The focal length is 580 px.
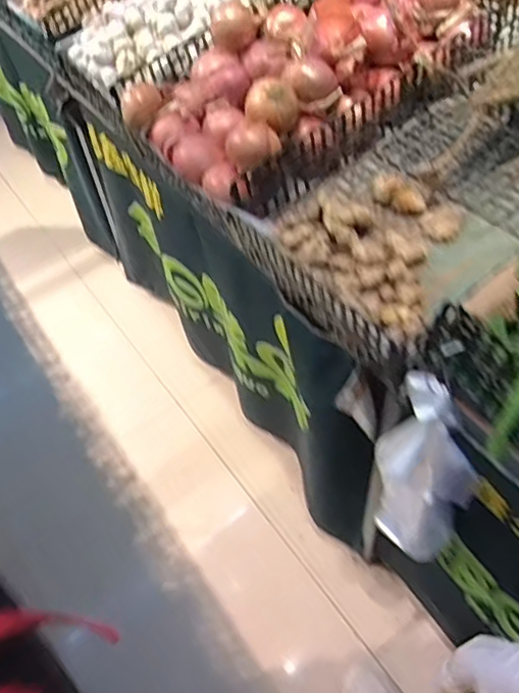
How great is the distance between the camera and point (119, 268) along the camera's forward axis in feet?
6.294

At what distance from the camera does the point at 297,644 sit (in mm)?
1278

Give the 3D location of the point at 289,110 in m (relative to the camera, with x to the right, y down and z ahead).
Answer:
(0.046, -0.370, 0.899)

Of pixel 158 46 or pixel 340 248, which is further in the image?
pixel 158 46

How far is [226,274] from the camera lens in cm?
117.9

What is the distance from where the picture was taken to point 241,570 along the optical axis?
53.82 inches

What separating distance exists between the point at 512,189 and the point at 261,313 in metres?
0.485

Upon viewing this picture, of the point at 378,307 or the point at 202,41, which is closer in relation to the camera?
the point at 378,307

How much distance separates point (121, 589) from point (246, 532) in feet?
1.029

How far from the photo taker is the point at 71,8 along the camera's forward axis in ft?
4.460

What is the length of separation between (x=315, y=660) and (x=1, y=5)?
1779mm

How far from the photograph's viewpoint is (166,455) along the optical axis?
1.555 metres

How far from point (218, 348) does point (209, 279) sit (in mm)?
316

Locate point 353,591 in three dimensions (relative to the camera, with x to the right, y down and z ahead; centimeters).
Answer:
(21.0, 54.7, 131.4)

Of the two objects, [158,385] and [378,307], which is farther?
[158,385]

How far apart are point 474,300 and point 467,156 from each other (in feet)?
1.193

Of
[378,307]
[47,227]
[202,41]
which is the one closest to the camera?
[378,307]

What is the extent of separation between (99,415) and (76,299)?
484 mm

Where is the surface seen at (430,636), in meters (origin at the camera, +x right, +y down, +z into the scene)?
(0.358, 0.604, 1.228)

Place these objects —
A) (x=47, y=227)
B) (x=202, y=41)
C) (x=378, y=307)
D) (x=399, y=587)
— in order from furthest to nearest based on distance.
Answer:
(x=47, y=227) → (x=399, y=587) → (x=202, y=41) → (x=378, y=307)

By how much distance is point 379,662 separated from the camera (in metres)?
1.241

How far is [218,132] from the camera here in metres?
1.035

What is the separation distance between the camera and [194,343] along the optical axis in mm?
1651
